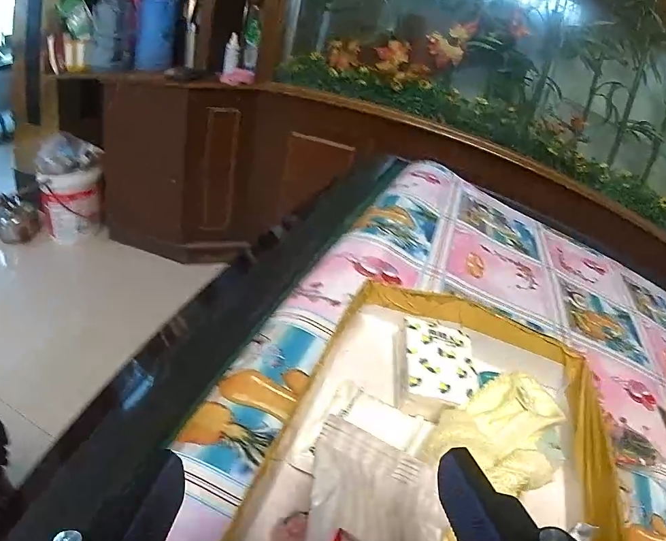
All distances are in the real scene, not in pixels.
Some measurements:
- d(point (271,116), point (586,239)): 1.09 metres
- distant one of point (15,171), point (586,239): point (15,171)
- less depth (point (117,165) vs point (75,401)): point (75,401)
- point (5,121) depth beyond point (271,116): 1.21 metres
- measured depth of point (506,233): 0.56 metres
